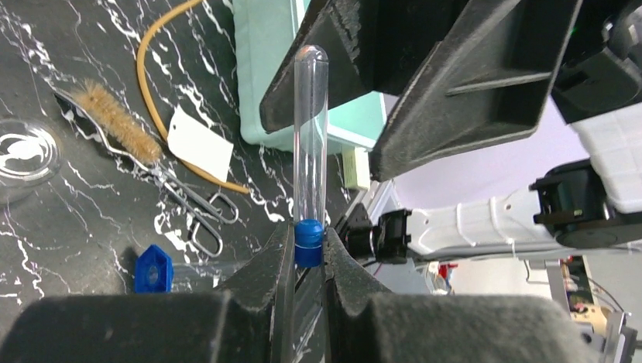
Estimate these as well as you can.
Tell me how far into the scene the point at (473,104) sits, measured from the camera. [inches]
~5.1 inches
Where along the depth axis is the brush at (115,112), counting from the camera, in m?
~0.306 metres
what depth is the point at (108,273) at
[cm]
~30.8 centimetres
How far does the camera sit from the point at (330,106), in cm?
~16.5 centimetres
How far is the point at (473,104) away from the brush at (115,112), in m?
~0.308 metres
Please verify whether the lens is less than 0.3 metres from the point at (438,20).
yes
